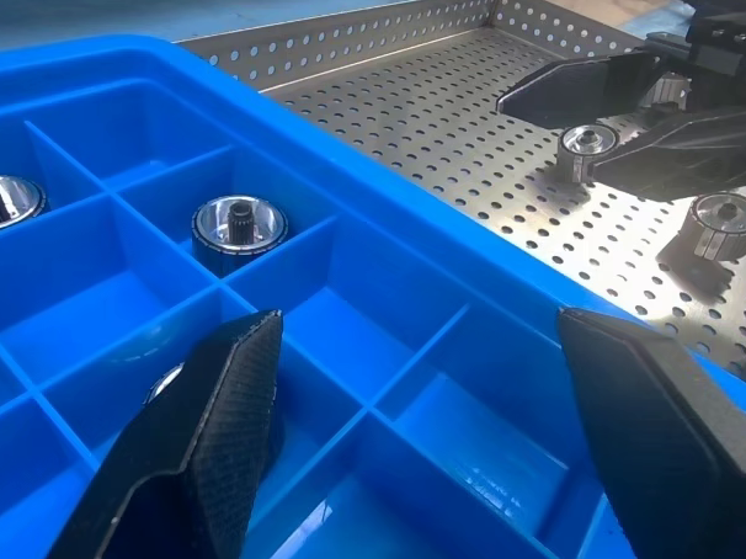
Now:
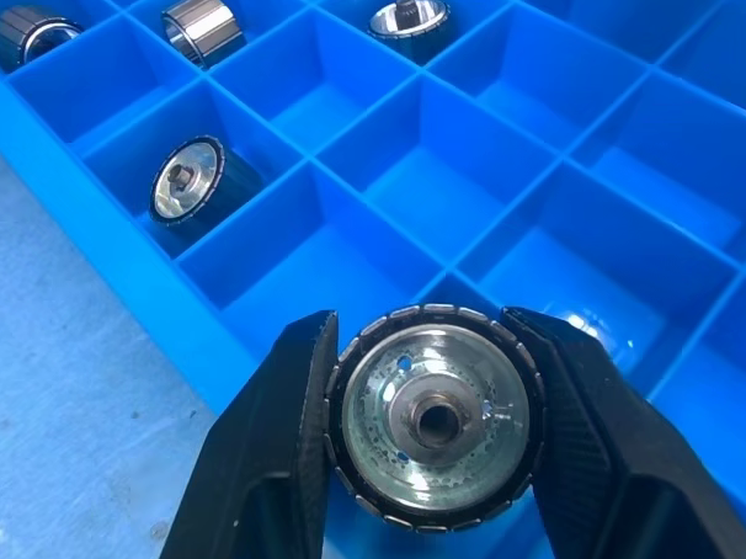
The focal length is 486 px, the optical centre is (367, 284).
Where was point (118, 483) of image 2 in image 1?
out of view
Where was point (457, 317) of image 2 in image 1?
moved
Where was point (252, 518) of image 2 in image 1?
on the gripper
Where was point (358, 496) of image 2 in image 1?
on the gripper
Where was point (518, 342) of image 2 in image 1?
on the gripper
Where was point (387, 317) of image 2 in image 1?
moved
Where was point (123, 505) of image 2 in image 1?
out of view
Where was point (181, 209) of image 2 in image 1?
out of view
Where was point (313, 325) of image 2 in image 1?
on the gripper
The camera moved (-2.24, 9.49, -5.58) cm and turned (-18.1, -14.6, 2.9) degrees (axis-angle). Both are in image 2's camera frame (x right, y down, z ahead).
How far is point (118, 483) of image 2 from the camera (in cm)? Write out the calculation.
In image 1: out of view, so can't triangulate
Estimated depth ≈ 15.5 cm
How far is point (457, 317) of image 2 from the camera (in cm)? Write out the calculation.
In image 1: it moved, so can't triangulate
Estimated depth ≈ 8.3 cm
